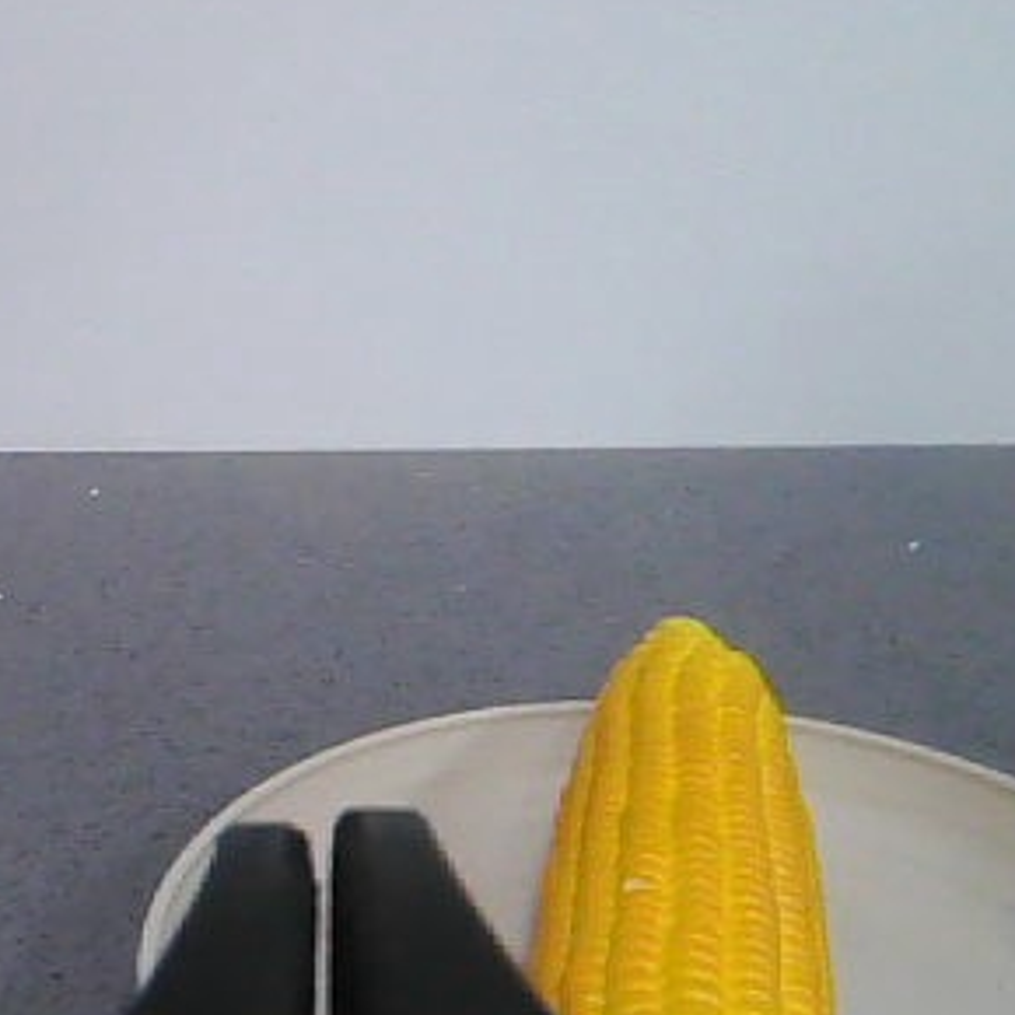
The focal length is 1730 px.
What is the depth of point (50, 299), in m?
0.678
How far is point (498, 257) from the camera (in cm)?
67.0
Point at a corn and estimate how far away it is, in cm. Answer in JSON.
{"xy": [684, 922], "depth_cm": 27.2}
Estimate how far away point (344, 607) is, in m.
0.531
